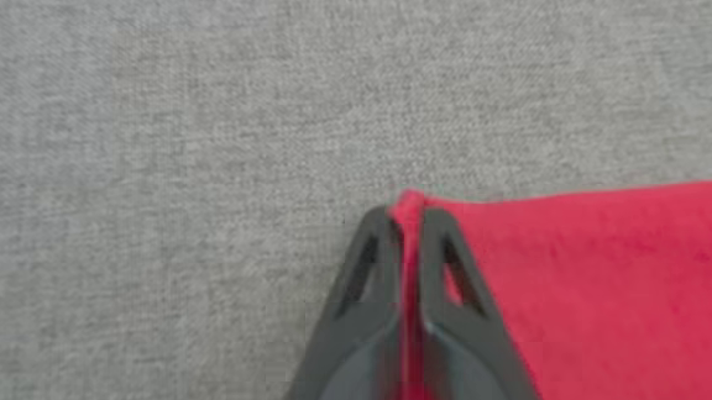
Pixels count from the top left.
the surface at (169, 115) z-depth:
11.6 cm
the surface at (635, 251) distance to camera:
10.4 cm
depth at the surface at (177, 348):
10.2 cm
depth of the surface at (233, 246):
10.7 cm
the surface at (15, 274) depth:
10.6 cm
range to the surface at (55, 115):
11.6 cm
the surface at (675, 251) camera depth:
10.4 cm
